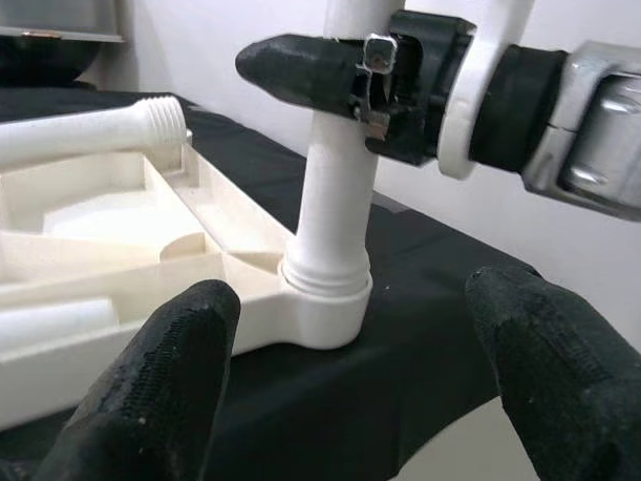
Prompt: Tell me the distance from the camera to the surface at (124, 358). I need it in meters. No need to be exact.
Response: Around 0.07 meters.

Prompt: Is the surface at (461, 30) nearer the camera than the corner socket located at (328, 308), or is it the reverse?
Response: The surface at (461, 30).

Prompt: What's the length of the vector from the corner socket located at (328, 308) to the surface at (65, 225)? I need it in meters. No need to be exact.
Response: Around 0.24 meters.

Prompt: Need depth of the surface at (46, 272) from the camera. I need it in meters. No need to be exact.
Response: Around 0.26 meters.

